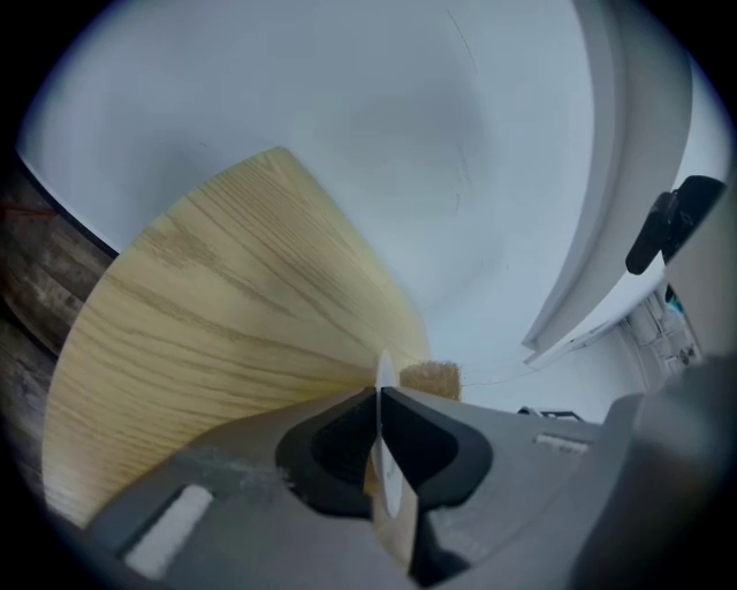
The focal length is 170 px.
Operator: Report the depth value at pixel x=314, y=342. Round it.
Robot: approx. 6 in
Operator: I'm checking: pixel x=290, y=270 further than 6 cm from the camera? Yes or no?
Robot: yes
